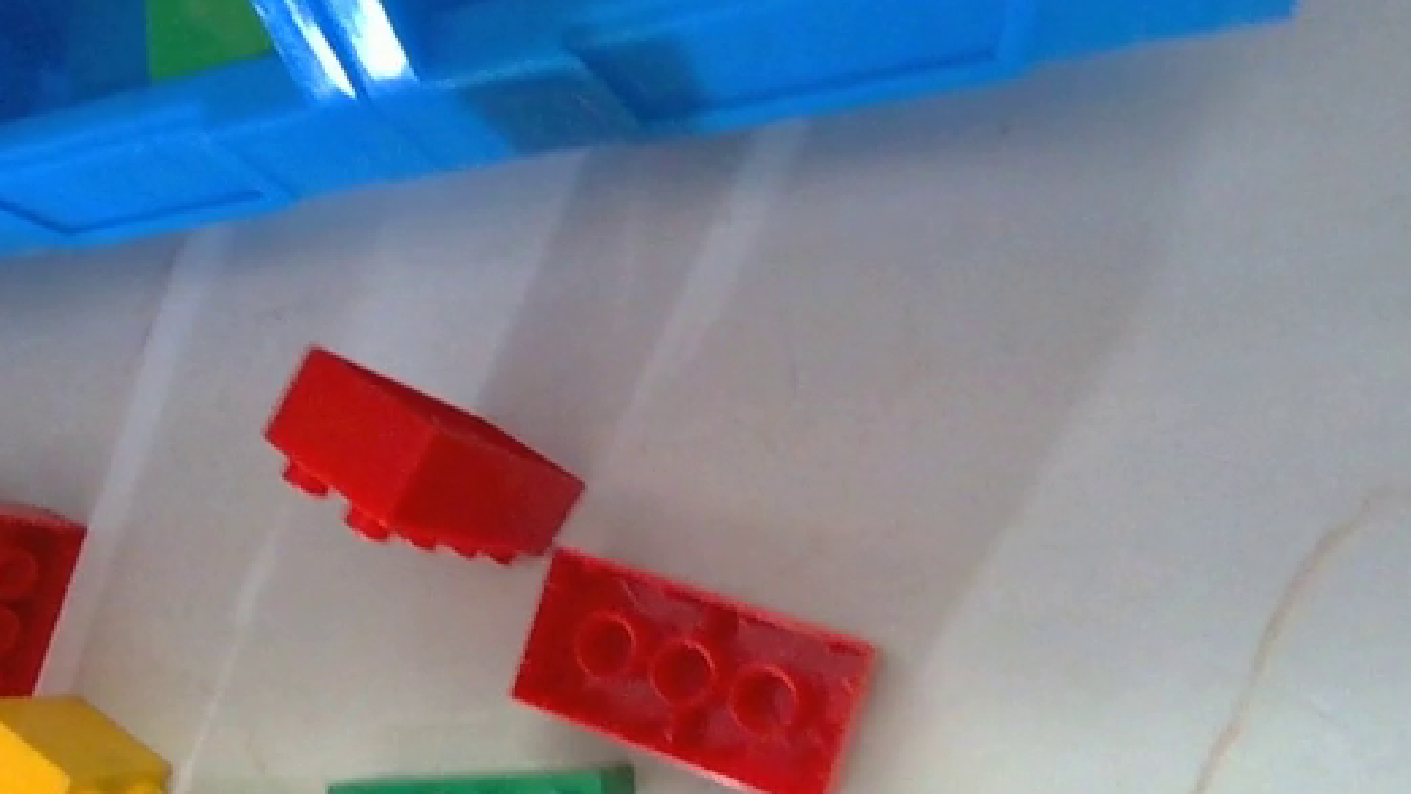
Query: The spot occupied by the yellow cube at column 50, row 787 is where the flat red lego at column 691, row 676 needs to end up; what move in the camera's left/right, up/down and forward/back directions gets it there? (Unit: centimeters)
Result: left 14.2 centimetres / down 3.0 centimetres / forward 4.2 centimetres
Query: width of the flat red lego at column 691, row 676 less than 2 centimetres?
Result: no
